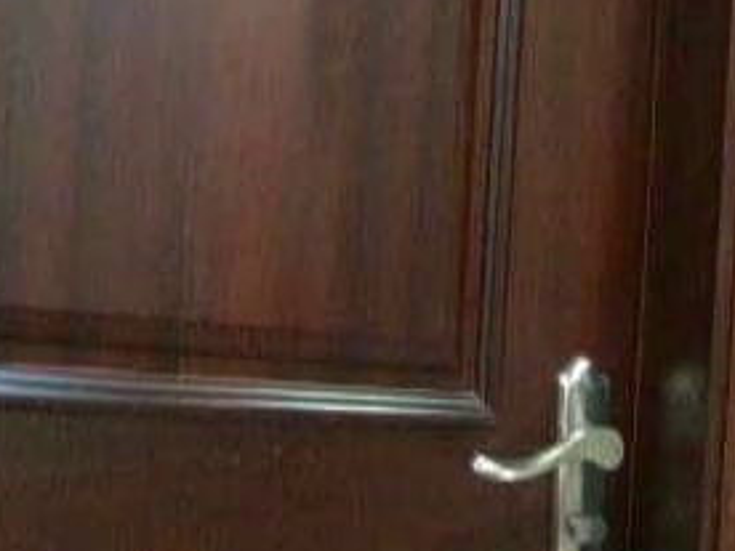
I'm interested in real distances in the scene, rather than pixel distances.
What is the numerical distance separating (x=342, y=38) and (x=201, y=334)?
0.607 feet

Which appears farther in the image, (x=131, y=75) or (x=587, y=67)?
(x=587, y=67)

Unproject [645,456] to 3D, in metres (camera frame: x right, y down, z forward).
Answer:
(0.219, 0.105, 0.651)

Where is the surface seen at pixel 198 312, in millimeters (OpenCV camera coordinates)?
(-113, 20, 613)

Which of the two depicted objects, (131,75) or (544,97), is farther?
(544,97)

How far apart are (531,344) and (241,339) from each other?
0.219 metres

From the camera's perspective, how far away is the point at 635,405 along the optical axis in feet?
2.197

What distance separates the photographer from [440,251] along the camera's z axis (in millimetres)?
649

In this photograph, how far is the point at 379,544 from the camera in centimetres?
63.5

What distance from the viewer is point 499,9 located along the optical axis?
66.3 cm

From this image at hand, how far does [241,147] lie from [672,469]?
35.9 centimetres

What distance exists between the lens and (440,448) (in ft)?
2.117

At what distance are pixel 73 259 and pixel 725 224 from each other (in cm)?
44.4

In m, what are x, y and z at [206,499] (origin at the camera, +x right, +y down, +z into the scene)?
(-0.110, 0.118, 0.611)

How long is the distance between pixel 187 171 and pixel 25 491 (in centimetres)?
19.1

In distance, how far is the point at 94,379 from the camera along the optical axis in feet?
1.959

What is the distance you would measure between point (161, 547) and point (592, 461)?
12.28 inches

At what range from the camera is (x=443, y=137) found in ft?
2.137

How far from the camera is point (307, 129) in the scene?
63.1cm

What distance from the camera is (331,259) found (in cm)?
63.3
